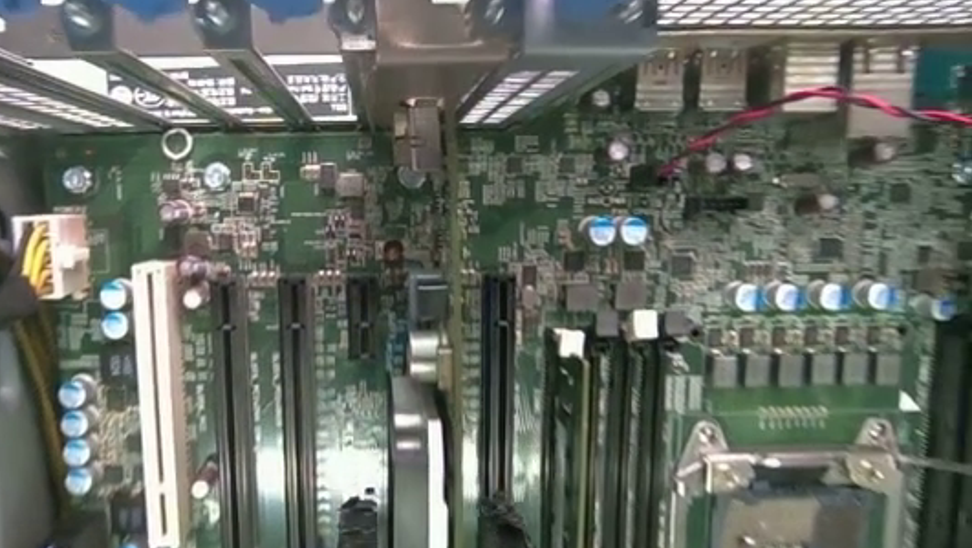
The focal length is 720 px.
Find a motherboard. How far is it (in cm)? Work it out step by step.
Pixel: (692, 352)
Edges: (73, 447), (931, 377)
Size in the image = sqrt((931 - 73)**2 + (447 - 377)**2) = 861 px
Actual size ~ 26.8 cm
Depth = focal length * actual size / size in the image = 720 * 26.8 / 861 = 22.4 cm
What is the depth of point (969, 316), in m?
0.221
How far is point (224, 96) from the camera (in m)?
0.157
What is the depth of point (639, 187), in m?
0.217
